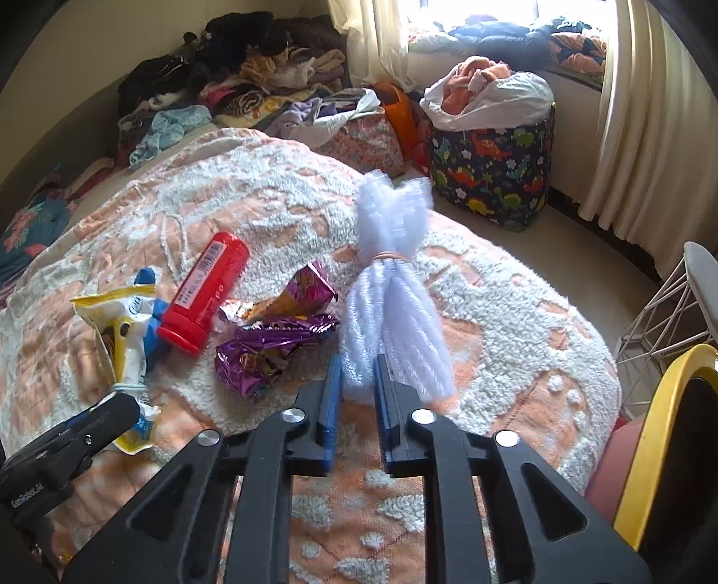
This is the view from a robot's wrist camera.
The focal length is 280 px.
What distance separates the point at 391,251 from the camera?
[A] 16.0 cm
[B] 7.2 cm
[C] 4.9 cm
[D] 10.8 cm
[A]
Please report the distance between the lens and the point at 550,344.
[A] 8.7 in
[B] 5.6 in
[B]
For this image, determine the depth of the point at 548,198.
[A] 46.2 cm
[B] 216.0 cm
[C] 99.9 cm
[C]
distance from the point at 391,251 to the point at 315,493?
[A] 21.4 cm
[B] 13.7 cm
[B]
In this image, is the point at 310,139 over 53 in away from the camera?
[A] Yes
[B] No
[B]
